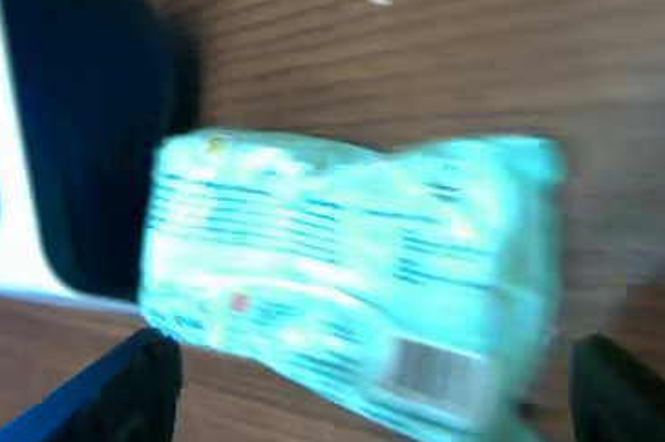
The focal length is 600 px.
fingertip distance (the pale teal plastic pack) ... 2.5 inches
the small barcode gripper-relative location ... Right 0.5 inches, down 1.7 inches, forward 1.5 inches
